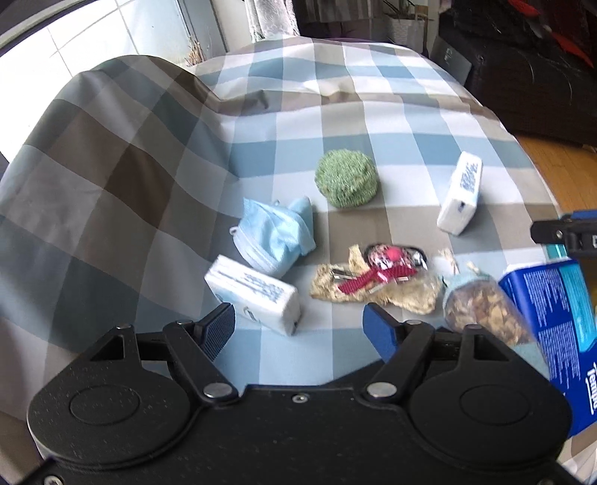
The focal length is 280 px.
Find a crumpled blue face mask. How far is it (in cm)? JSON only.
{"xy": [276, 239], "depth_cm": 24.0}
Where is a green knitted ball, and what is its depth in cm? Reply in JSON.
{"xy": [347, 183], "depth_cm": 26.0}
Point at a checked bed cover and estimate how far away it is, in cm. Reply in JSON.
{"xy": [373, 123], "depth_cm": 35.8}
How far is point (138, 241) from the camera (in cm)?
19.9
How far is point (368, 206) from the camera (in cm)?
29.1
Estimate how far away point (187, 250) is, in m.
0.245
